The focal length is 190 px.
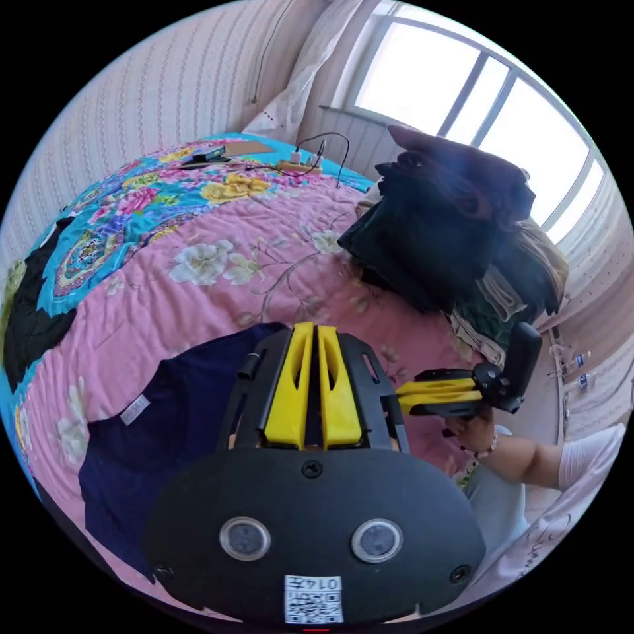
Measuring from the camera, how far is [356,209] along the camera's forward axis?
500 mm

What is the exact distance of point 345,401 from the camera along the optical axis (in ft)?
0.24

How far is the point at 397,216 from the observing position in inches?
11.21

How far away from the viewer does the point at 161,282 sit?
24.0 centimetres

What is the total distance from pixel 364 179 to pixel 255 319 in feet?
2.72

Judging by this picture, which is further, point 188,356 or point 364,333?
point 364,333

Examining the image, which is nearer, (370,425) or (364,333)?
(370,425)

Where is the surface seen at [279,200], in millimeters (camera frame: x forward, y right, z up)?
(448, -114, 342)

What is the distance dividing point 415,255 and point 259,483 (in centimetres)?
33.9

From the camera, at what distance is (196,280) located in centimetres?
26.2

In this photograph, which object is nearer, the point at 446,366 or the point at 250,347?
the point at 250,347

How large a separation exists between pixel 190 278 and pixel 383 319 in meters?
0.35

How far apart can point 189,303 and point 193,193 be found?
16.54 inches

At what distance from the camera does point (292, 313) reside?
28.7 cm

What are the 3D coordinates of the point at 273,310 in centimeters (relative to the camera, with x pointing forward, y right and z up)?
(27.7, -7.1, 1.8)

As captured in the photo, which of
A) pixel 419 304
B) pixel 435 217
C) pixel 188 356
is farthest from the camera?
pixel 419 304

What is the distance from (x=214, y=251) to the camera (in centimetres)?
29.9

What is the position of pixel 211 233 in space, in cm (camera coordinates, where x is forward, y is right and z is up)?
(32.3, -22.7, 18.6)

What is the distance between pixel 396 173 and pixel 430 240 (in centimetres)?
15.6

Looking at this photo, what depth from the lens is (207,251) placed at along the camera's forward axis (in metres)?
0.29

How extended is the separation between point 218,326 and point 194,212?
13.47 inches

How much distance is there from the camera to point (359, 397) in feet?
0.24

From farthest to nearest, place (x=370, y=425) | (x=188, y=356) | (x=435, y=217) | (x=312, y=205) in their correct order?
(x=312, y=205) > (x=435, y=217) > (x=188, y=356) > (x=370, y=425)
